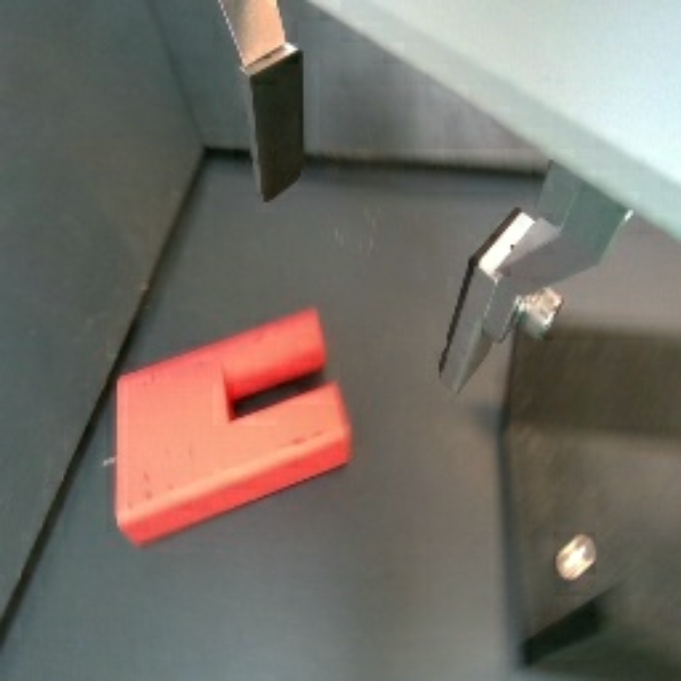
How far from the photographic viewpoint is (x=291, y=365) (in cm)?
20.8

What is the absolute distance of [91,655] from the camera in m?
0.169

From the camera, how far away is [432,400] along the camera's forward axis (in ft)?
0.703

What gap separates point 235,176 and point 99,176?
3.60 inches

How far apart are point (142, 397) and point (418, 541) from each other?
5.37 inches

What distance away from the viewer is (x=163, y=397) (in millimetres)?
195

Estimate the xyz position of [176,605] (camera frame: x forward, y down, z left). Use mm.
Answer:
(176, 84, 66)

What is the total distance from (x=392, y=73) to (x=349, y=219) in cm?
8.2

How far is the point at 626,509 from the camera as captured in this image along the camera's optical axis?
0.178 metres

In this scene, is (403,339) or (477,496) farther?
(403,339)

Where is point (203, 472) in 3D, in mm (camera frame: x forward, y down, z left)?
(178, 41, 55)

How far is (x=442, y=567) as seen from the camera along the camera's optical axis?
0.583 ft

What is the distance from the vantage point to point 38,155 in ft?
0.723

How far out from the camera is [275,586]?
178 mm

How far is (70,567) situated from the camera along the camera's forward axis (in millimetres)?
185

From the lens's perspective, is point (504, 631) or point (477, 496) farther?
point (477, 496)

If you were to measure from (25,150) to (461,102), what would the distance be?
0.852ft

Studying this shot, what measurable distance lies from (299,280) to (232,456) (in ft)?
0.336

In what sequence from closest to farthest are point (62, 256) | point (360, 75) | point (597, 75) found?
point (597, 75), point (62, 256), point (360, 75)

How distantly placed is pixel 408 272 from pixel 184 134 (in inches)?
6.97

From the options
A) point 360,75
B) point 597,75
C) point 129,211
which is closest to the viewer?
point 597,75

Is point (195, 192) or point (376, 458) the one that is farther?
point (195, 192)

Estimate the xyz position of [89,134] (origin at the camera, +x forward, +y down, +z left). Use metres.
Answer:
(0.244, -0.093, 0.144)
